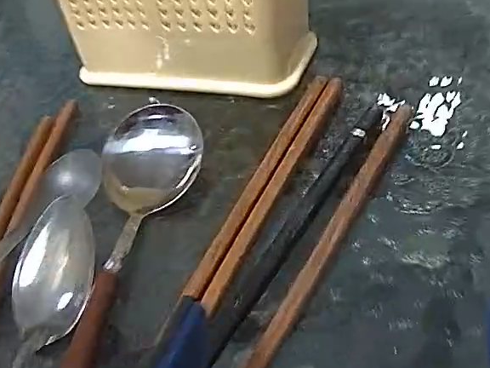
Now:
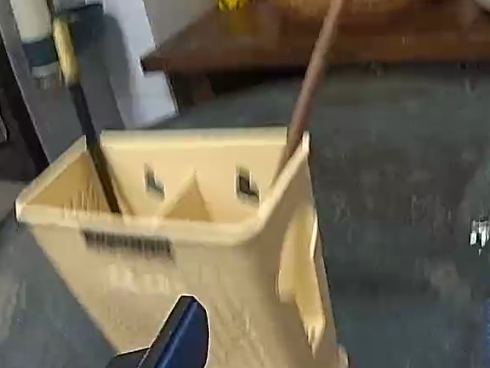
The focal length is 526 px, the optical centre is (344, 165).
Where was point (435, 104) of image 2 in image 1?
out of view
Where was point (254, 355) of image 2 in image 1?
out of view
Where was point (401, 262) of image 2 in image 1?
out of view
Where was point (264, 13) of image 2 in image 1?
out of view
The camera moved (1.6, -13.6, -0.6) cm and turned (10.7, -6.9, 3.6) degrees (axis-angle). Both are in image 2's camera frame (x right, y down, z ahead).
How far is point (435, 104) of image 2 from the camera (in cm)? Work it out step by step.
In image 1: out of view, so can't triangulate
Depth: about 59.0 cm
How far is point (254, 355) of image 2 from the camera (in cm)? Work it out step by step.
In image 1: out of view, so can't triangulate
Depth: about 23.5 cm
